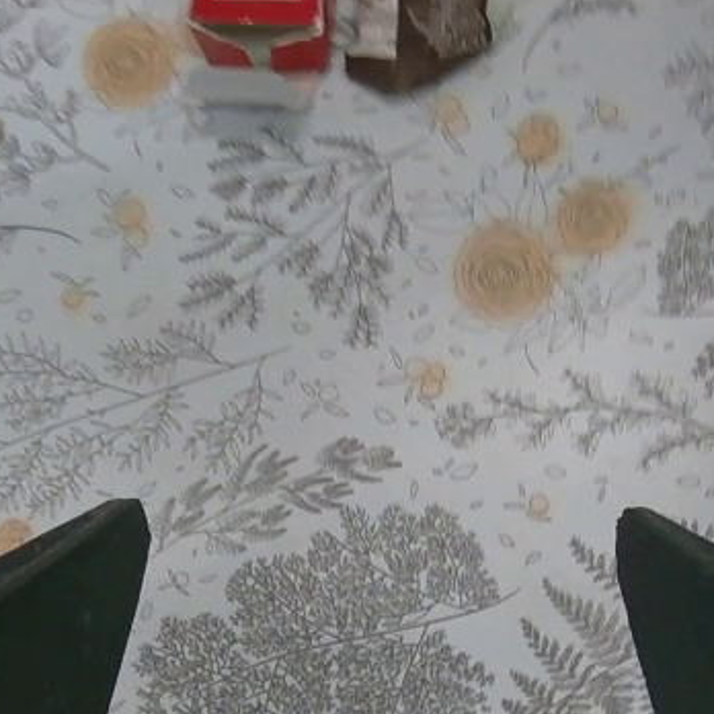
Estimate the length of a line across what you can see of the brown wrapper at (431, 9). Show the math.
True span ≈ 5.1 cm
Edge pixels: (358, 9), (487, 9)
Span in the image = 487 − 358 = 129 px
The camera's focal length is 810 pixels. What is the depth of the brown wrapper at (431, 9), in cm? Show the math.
Depth = focal length × true span / span in the image = 810 × 5.1 / 129 = 32.0 cm
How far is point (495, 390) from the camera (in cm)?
32.1
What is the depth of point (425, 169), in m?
0.326
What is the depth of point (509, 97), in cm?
32.4
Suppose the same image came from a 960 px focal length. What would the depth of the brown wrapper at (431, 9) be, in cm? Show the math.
Depth = focal length × true span / span in the image = 960 × 5.1 / 129 = 38.0 cm
